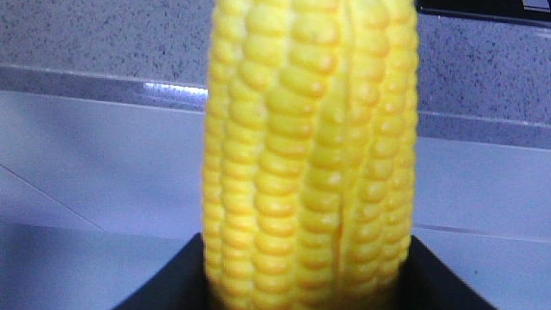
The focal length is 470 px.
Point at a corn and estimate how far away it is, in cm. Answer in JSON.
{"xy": [311, 117], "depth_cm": 8.4}
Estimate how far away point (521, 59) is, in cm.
37.0
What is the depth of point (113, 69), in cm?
34.1
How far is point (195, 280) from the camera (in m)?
0.09
